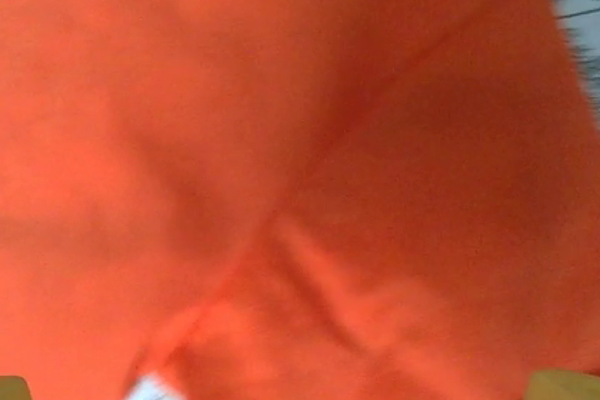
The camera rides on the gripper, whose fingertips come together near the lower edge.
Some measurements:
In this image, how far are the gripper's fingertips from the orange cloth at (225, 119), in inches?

Close to 5.0 inches.

